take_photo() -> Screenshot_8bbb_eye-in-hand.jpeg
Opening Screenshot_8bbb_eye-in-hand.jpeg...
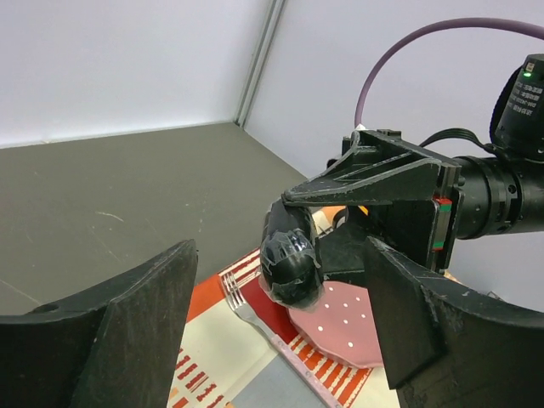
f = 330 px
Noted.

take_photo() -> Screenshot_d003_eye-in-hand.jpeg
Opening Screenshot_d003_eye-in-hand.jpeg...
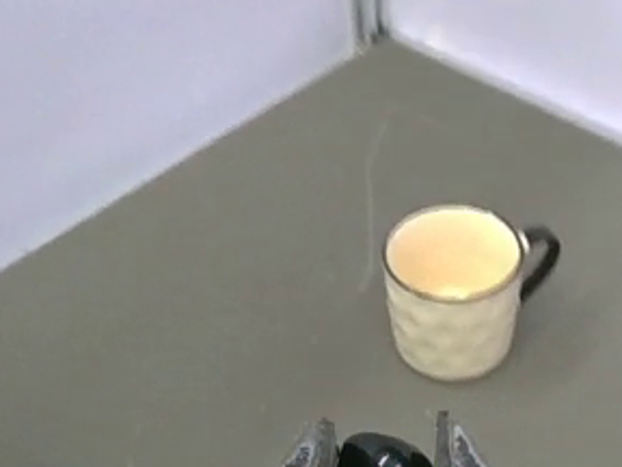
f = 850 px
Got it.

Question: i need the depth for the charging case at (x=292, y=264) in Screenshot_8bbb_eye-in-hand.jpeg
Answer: 0.135m.

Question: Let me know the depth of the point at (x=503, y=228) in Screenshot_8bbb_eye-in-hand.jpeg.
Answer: 0.219m.

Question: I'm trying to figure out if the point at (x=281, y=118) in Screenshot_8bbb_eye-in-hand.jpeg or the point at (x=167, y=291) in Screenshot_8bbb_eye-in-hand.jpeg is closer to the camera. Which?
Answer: The point at (x=167, y=291) in Screenshot_8bbb_eye-in-hand.jpeg.

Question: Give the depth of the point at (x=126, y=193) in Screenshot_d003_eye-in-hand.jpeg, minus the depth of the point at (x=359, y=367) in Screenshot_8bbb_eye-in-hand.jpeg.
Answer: 0.348m.

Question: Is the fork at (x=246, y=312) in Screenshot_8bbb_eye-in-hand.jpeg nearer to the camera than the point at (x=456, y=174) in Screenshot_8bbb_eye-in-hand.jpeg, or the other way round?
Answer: The point at (x=456, y=174) in Screenshot_8bbb_eye-in-hand.jpeg.

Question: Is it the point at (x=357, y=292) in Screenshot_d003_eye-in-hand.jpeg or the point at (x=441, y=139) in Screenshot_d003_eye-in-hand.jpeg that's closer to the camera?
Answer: The point at (x=357, y=292) in Screenshot_d003_eye-in-hand.jpeg.

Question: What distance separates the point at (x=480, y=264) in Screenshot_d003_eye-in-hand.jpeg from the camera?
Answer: 0.564m.

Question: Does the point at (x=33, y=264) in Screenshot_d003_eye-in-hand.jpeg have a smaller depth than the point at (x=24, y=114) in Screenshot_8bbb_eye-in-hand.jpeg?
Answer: No.

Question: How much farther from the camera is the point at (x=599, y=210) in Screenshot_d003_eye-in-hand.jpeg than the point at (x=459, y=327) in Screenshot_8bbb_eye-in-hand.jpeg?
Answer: 0.606m.

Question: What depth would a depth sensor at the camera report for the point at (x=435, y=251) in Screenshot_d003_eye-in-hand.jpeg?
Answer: 0.575m.

